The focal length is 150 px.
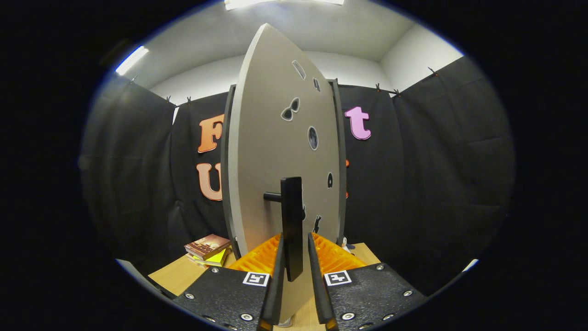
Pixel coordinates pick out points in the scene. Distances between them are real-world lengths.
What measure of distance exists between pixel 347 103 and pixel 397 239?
50.34 inches

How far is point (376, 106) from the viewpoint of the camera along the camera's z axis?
940 millimetres

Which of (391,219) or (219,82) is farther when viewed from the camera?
(219,82)

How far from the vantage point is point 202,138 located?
93.8 centimetres

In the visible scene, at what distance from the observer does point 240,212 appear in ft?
0.390

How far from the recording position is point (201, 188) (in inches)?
36.22

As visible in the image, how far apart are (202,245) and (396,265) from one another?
56.71 inches

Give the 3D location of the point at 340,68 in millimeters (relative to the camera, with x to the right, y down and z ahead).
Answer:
(501, -1415, 1332)

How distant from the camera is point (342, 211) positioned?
41.0 cm

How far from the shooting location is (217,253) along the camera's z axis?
23.00 inches

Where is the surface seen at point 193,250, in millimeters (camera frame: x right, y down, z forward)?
(-528, 453, 512)

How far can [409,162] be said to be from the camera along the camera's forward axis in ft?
2.918

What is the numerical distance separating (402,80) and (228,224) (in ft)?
7.281

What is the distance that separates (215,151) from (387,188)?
1237 mm

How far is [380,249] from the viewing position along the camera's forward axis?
2.945 ft

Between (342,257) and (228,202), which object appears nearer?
(342,257)

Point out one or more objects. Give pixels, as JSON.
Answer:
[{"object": "light wooden table", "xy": [177, 276]}, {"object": "shoe cabinet door", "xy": [275, 151]}, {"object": "booth wall", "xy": [133, 184]}, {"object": "black bar handle", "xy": [292, 225]}]

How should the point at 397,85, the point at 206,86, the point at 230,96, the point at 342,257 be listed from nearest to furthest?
1. the point at 342,257
2. the point at 230,96
3. the point at 206,86
4. the point at 397,85
